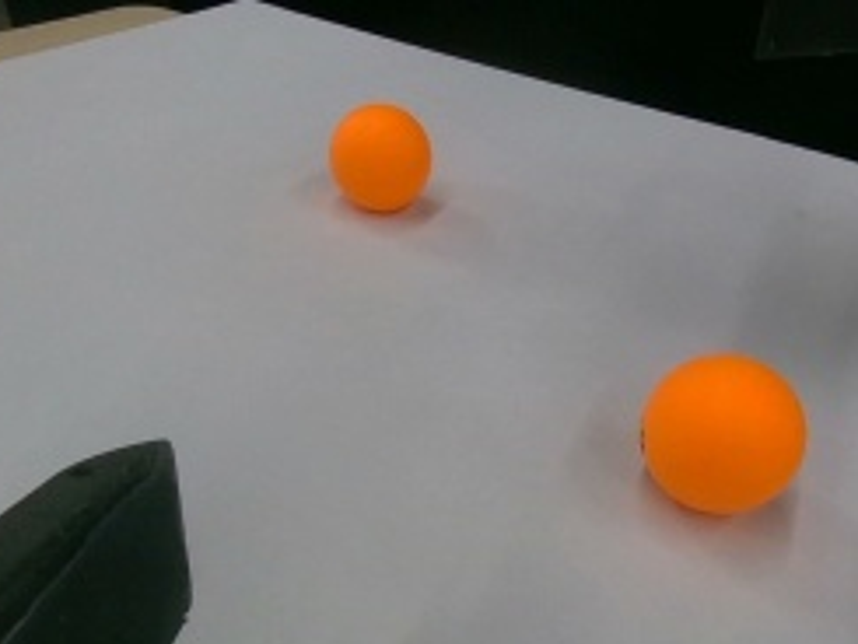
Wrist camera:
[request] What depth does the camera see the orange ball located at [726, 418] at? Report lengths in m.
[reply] 0.177 m
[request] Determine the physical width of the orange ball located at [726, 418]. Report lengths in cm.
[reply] 3.8 cm
